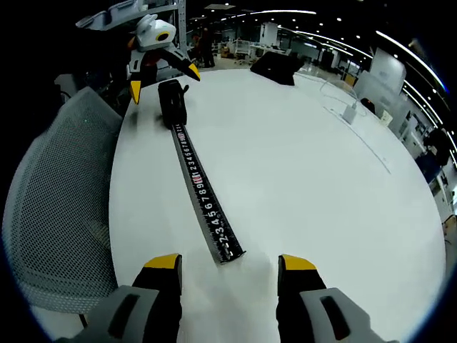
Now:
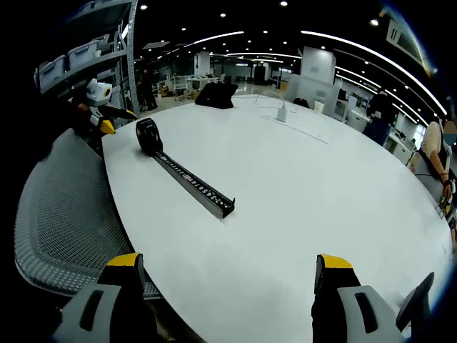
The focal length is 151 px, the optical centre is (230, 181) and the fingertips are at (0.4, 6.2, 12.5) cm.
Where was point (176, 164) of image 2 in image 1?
[191, 148]
